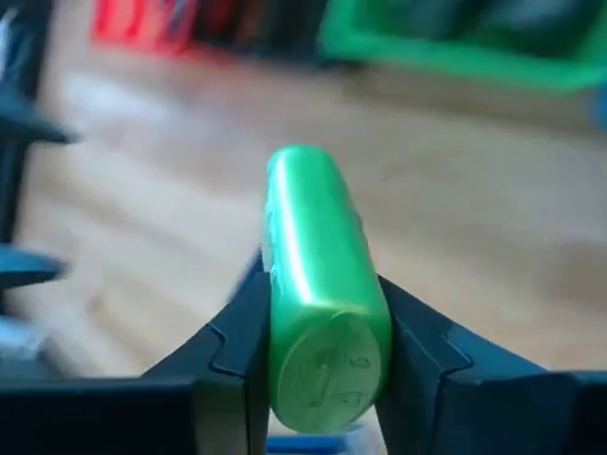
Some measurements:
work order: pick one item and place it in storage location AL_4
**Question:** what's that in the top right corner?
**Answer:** it looks like a green tray or bin, though it's out of focus.

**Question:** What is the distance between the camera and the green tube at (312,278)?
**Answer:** The distance between the lens and the green tube at (312,278) is 81 mm.

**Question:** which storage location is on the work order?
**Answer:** location AL_4

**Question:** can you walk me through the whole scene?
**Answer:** a dark gripper is holding a shiny green tube-like object with rounded edges, and its end faces the camera. behind it is a blurry, light wood-coloured surface. out-of-focus red and green containers sit along the top, and some dark shapes are at the left edge.

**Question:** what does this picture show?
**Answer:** a dark gripper holding a shiny green tube-like object above a blurry, light wood-coloured surface.

